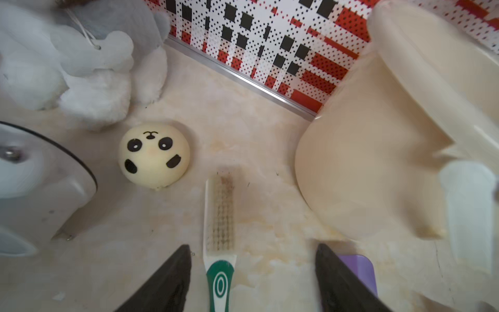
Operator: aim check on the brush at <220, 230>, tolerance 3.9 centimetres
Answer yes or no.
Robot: no
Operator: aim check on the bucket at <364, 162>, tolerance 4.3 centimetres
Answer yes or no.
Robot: no
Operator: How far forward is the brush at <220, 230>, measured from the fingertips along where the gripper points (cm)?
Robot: 7.6 centimetres.
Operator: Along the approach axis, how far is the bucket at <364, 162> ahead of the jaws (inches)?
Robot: The bucket at <364, 162>: 2.5 inches.
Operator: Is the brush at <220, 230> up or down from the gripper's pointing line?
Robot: It's down.
